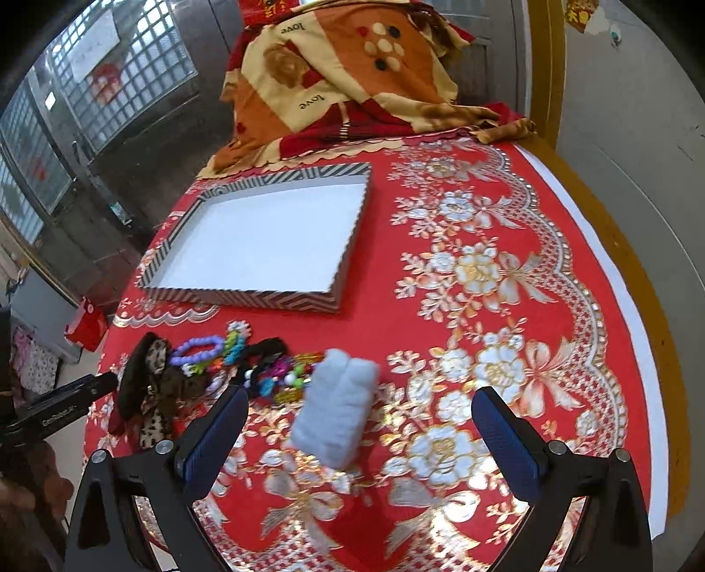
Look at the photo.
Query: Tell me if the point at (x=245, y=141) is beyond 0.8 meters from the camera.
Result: No
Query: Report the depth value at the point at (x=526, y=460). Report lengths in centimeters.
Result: 6.0 centimeters
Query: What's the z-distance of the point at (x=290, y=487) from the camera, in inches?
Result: 7.2 inches
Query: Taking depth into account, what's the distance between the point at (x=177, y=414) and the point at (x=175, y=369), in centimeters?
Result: 5.0 centimeters
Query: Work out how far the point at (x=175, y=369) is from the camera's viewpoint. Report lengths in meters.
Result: 0.236 meters
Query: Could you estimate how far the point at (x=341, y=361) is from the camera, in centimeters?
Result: 19.2 centimeters
